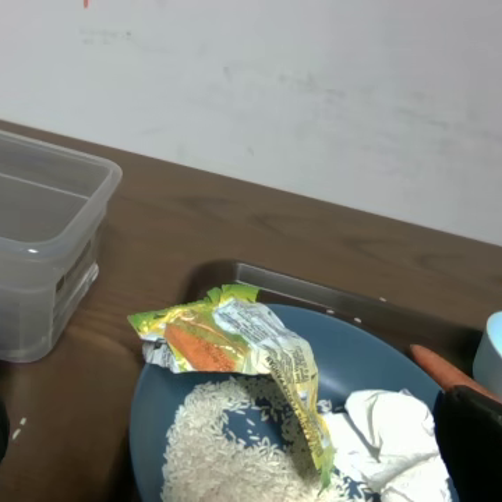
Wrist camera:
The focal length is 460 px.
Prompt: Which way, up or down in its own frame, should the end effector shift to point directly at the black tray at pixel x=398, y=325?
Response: down

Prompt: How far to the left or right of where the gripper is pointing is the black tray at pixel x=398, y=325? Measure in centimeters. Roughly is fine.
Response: right by 16 cm

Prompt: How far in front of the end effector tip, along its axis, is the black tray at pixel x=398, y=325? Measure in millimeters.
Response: 277 mm

